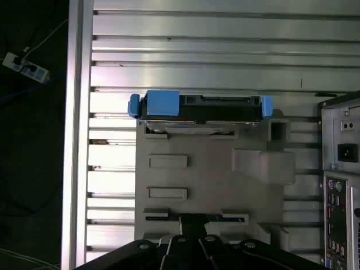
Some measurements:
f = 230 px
Query: Tell me by how much the point at (199, 30) is farther from the camera than the disk at (201, 109). (in inches)
Result: 6.3
Query: how far between the disk at (201, 109) and the tray at (213, 180)
(in inches)
Result: 6.7
Query: depth from camera for the point at (309, 166)
(in inches)
Result: 13.5
Query: So how far away from us is the tray at (213, 180) in this picture? (in inches)
Result: 13.1
